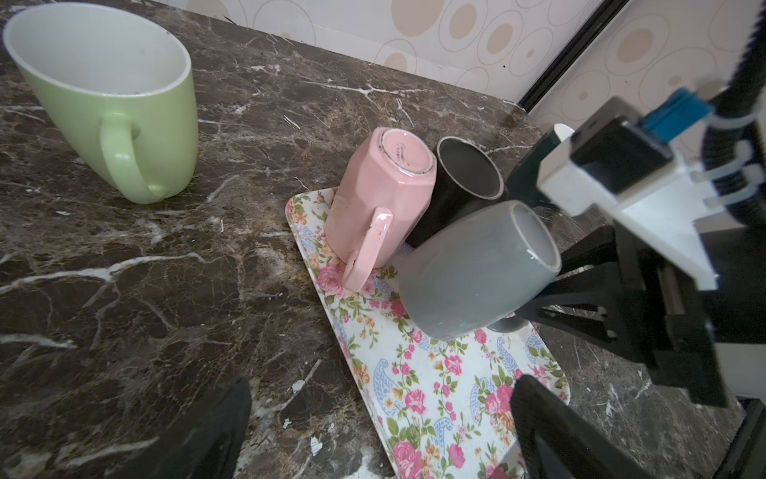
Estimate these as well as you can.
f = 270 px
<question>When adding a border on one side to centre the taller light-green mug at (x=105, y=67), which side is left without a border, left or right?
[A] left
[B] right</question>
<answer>B</answer>
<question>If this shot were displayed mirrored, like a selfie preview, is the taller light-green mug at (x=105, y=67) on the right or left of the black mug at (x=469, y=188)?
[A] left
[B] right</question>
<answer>B</answer>
